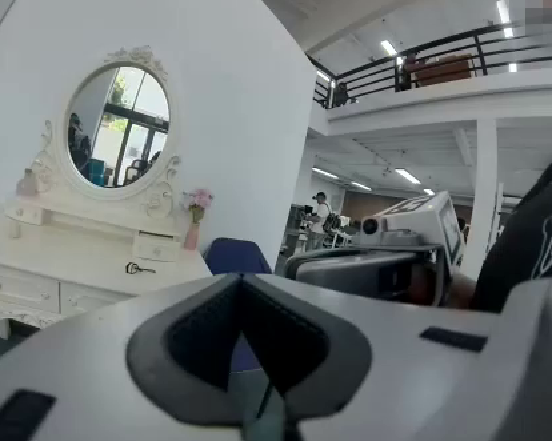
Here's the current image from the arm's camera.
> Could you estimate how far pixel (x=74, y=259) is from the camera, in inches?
16.7 inches
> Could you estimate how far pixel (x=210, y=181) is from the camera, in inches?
36.5 inches
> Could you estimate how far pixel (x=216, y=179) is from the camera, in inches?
37.2 inches
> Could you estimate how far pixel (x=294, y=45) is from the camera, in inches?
40.0 inches
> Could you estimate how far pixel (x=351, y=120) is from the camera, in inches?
122.9 inches
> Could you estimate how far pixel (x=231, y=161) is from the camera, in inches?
38.0 inches
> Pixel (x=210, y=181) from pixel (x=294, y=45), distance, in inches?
41.4 inches
